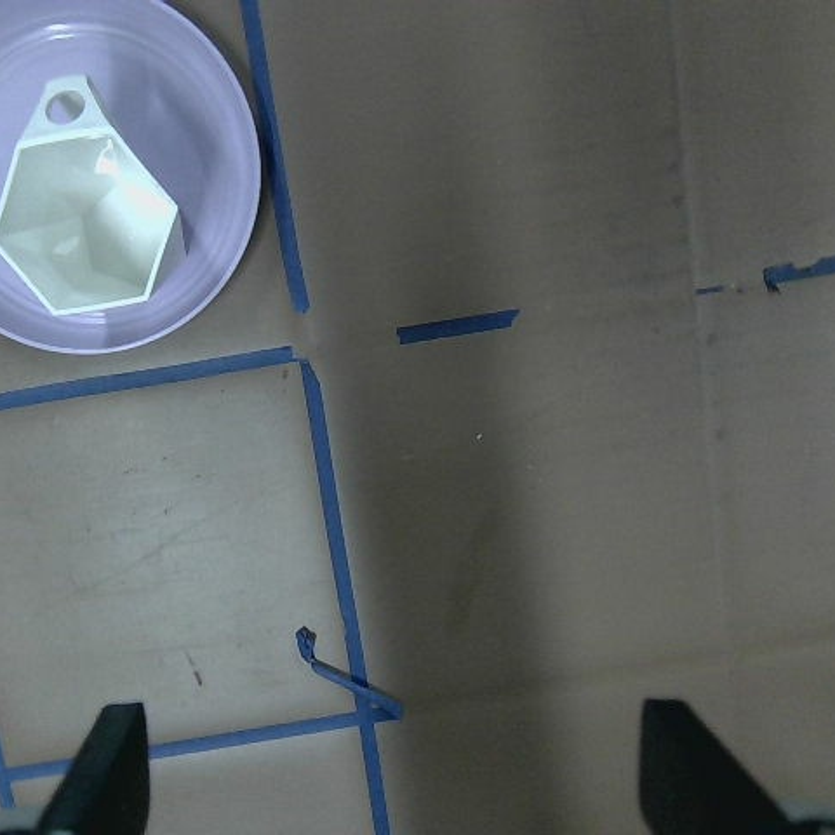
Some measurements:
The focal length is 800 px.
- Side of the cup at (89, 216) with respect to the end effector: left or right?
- Left.
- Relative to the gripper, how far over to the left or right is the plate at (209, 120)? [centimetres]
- Left 8.4 centimetres.
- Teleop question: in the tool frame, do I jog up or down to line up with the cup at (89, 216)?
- Up.
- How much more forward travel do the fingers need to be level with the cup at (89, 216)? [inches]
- 11.4 inches.
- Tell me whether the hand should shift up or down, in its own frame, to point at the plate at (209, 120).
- Up.
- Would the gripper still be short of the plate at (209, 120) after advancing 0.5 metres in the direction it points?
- No.
